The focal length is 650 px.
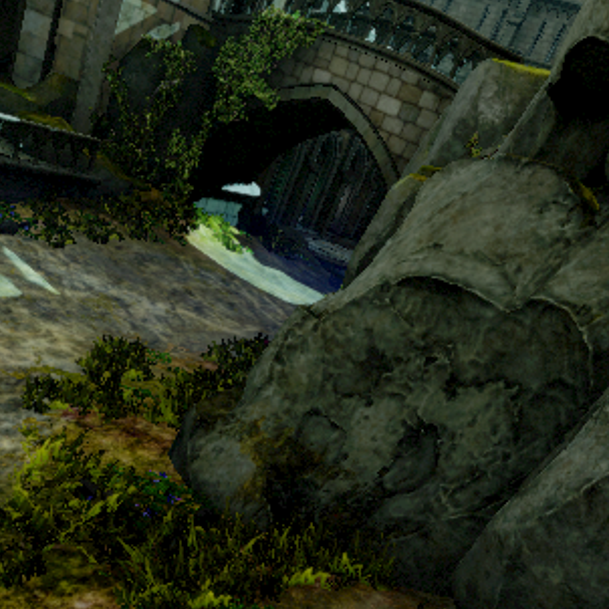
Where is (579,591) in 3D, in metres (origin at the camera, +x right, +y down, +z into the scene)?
(1.61, 1.71, 3.73)

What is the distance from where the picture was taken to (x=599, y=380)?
5.27 metres

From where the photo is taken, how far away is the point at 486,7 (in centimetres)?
3848

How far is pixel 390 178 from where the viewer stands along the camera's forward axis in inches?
699

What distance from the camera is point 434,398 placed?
6.40 m

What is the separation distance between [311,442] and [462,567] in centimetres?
265

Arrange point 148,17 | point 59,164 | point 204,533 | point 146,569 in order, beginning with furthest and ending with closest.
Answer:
point 148,17 > point 59,164 > point 204,533 > point 146,569

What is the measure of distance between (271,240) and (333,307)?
17564mm

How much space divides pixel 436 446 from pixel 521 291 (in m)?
1.60

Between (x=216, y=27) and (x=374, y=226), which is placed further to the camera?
(x=216, y=27)

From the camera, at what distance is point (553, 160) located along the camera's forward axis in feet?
25.7

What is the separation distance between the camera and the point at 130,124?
1863 centimetres

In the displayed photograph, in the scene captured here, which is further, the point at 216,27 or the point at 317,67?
the point at 216,27

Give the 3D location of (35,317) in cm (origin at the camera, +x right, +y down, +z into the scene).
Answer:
(-464, 27, 1080)

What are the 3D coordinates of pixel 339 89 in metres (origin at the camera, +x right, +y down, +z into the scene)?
(0.83, -5.49, 18.43)

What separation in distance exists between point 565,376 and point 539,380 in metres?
0.25

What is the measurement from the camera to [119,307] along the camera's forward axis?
13.1 metres

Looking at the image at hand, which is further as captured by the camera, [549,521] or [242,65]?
[242,65]

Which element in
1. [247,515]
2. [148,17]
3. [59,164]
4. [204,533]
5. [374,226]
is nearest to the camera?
[204,533]

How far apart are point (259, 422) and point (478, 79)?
32.4 ft

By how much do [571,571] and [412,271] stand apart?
369 cm

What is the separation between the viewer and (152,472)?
6430mm

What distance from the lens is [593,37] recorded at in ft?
21.0
